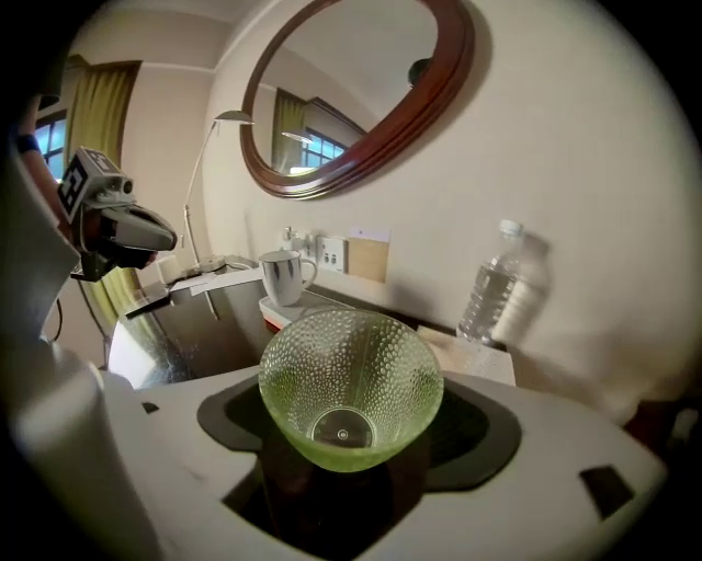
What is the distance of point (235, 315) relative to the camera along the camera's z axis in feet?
1.07

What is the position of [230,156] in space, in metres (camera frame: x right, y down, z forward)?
(-0.591, -0.613, 0.566)

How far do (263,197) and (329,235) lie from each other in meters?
0.33

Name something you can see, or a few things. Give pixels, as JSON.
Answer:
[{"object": "green dimpled glass cup", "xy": [349, 378]}]

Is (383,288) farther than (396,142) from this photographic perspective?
Yes

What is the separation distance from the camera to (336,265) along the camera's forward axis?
1.381ft

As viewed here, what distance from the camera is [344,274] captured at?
1.381 feet

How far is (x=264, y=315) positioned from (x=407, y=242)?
320 mm

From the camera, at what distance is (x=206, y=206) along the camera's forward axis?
0.90m

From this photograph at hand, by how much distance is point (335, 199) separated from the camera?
363 millimetres

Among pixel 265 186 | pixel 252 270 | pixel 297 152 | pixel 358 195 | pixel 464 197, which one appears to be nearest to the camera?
pixel 464 197

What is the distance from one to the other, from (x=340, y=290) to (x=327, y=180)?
0.28 metres

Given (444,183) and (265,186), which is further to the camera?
(265,186)

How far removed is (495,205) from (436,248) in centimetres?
12.7

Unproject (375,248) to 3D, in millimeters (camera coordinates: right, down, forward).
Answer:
(47, -77, 351)

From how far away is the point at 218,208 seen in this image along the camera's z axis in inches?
30.50

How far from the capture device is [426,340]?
0.26 meters

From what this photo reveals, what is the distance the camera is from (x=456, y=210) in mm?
243
